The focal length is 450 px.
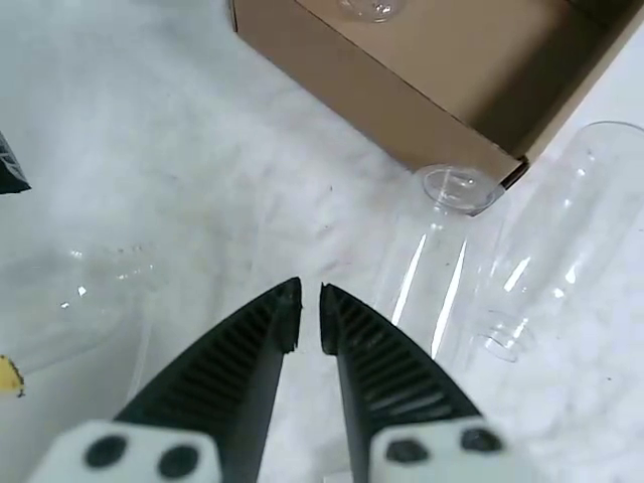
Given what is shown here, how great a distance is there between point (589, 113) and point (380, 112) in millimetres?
135

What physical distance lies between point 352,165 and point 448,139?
0.056m

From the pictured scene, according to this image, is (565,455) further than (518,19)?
No

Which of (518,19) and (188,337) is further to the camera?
(518,19)

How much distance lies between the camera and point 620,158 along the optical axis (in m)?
0.251

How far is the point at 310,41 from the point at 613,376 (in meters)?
0.204

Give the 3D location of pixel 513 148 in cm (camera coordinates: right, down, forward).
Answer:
(9.4, -4.8, 23.4)

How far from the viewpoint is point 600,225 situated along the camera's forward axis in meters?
0.234

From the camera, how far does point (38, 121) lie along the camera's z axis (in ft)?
0.697

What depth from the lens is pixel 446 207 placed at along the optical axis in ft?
0.699

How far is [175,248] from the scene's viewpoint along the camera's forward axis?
0.201 m

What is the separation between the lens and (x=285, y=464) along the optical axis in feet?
0.584

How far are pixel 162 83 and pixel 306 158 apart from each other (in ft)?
0.269

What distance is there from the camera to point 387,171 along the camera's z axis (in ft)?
0.741

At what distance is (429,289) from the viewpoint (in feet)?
0.678

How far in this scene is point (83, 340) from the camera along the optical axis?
183mm

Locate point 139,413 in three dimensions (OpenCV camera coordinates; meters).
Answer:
(-0.035, 0.031, 0.083)

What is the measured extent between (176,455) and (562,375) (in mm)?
188

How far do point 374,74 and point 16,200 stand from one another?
0.535ft

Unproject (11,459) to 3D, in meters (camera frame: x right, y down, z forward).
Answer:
(-0.118, 0.080, 0.166)
